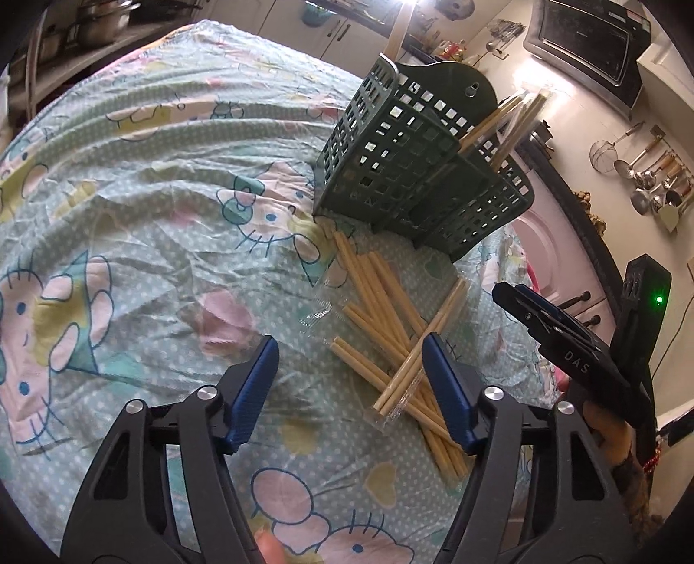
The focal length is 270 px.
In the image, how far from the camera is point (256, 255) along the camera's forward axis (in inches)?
5.99

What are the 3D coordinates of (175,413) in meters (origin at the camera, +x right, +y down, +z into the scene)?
(-0.054, 0.043, 0.064)

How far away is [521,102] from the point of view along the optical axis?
17.3 cm

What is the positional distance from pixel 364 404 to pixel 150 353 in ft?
0.388

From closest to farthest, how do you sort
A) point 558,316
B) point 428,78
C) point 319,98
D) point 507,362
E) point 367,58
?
1. point 428,78
2. point 558,316
3. point 507,362
4. point 319,98
5. point 367,58

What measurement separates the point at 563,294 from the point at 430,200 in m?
0.494

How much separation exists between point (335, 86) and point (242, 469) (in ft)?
1.633

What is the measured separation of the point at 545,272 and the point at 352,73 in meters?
1.494

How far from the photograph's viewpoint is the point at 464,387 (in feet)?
0.247

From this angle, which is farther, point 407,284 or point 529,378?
point 529,378

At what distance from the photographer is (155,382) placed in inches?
3.64

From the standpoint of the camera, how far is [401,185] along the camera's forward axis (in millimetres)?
191

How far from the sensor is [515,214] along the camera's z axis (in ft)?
0.712

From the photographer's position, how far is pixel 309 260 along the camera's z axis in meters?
0.173

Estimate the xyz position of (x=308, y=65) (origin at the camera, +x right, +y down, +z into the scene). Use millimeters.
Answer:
(-72, -400, 387)

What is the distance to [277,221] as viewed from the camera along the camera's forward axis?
0.172 meters

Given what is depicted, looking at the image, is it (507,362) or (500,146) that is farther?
(507,362)
